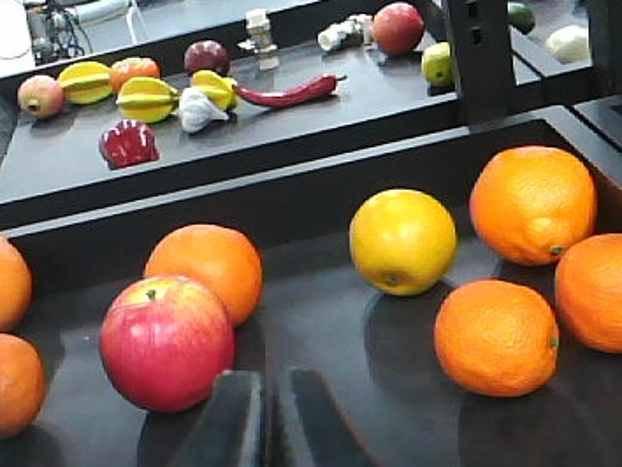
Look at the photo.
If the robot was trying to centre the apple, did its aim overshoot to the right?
yes
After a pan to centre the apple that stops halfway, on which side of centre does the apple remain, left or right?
left
